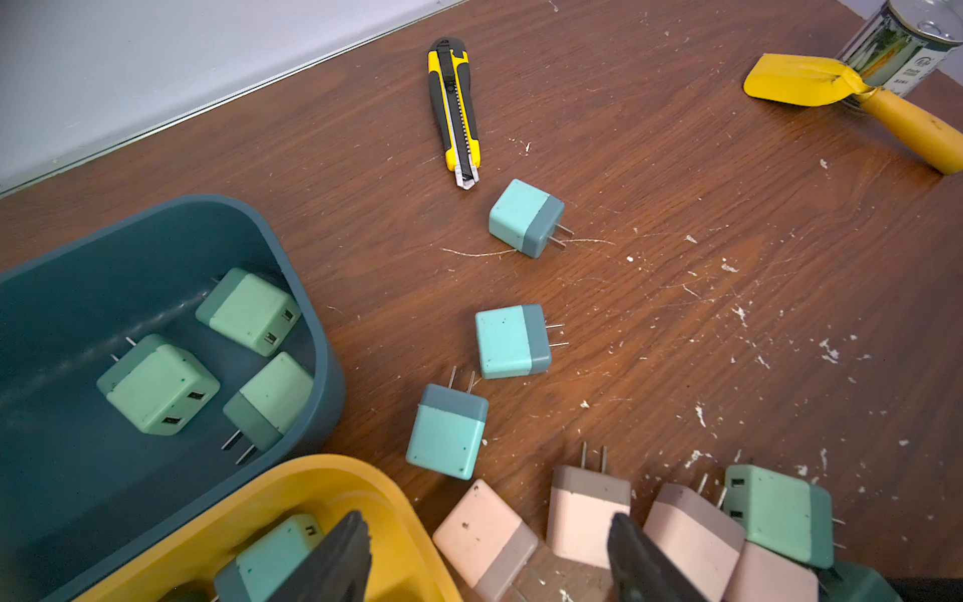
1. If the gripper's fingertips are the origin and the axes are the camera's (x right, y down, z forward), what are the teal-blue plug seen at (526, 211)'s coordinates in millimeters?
(34, -131, 158)
